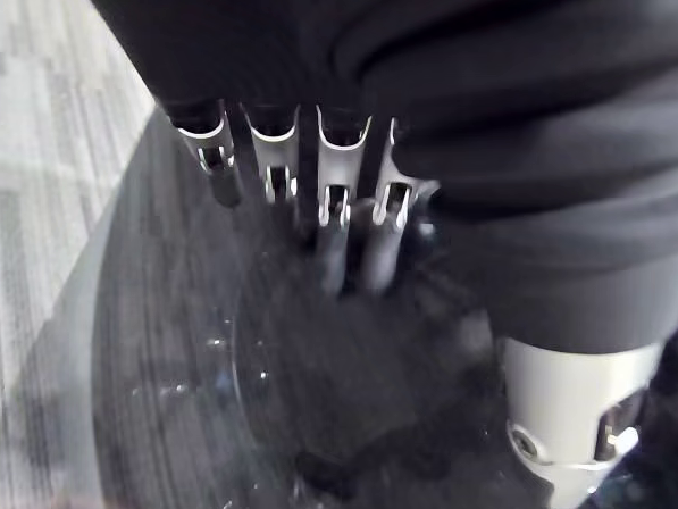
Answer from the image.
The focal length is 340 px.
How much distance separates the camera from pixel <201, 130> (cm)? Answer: From where the picture was taken, pixel <201, 130> is about 12.1 cm away.
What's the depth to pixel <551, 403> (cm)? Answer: The camera is separated from pixel <551, 403> by 6.7 cm.
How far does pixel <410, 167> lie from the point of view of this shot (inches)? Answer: Pixel <410, 167> lies at roughly 2.7 in from the camera.
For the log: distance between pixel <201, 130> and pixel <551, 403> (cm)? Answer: distance from pixel <201, 130> to pixel <551, 403> is roughly 12.9 cm
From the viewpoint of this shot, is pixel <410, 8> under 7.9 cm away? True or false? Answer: True.
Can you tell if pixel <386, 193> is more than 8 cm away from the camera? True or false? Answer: True.
